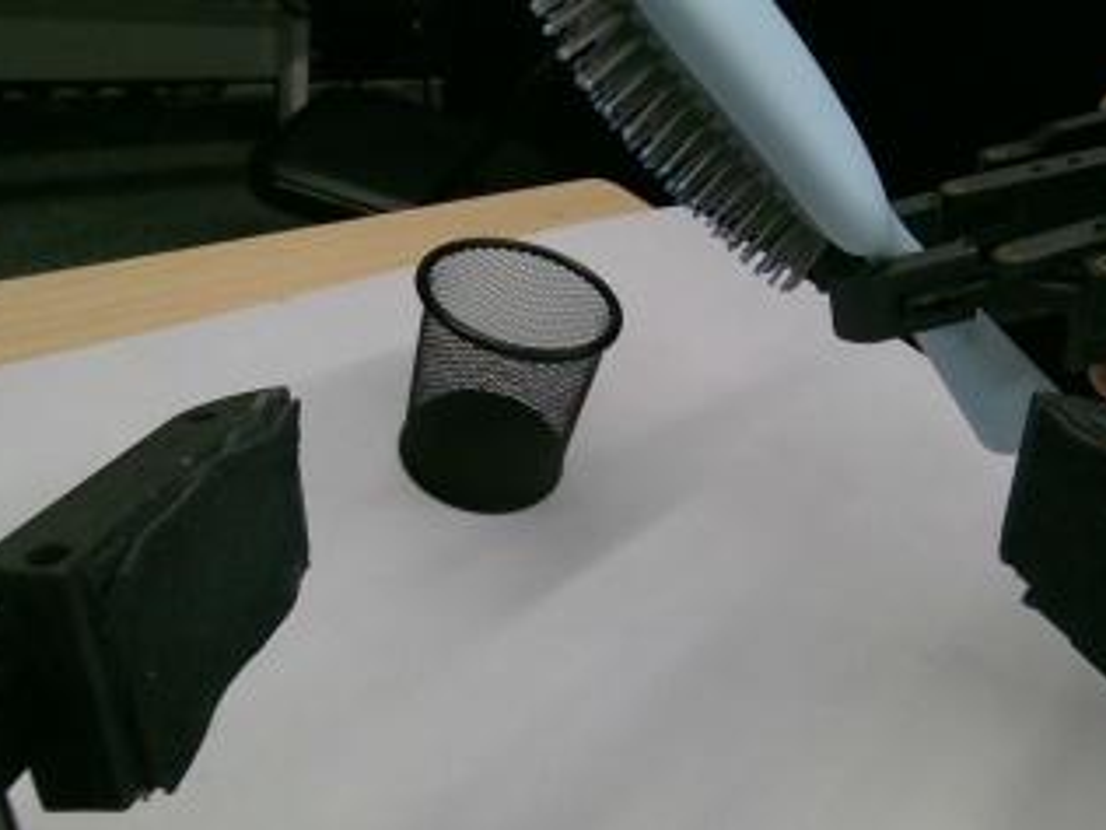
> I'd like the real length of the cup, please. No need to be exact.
13 cm
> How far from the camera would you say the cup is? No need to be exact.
38 cm
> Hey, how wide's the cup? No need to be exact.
8 cm
